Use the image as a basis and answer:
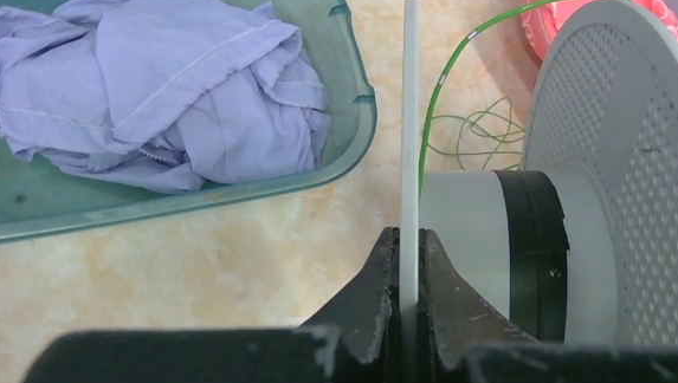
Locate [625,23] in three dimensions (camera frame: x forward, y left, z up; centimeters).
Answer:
(13.5, -8.2, 4.8)

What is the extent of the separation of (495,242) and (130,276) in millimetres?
386

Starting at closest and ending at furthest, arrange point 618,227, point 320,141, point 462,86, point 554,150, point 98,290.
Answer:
point 618,227
point 554,150
point 98,290
point 320,141
point 462,86

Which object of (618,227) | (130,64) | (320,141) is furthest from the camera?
(320,141)

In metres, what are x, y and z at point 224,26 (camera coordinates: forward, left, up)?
(0.469, 0.101, 0.148)

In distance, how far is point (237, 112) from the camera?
0.46 metres

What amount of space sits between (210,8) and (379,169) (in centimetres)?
22.3

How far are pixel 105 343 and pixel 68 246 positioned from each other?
1.559ft

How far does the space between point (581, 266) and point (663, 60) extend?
0.06m

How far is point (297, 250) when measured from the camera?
0.49 meters

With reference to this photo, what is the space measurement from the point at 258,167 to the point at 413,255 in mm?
381

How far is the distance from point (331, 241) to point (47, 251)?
0.24m

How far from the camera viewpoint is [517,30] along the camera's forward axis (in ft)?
2.10

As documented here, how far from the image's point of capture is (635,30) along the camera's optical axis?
12.9 centimetres

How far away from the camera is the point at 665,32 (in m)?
0.12

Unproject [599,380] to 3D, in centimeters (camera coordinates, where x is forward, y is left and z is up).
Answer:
(3.0, -1.6, -1.2)

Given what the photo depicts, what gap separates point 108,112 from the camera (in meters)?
0.43

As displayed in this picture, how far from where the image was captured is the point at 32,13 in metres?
0.46

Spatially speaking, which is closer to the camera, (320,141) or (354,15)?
(320,141)

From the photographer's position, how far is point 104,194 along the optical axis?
1.566 ft

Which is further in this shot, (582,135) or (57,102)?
(57,102)

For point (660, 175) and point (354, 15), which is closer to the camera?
point (660, 175)

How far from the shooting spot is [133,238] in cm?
47.3
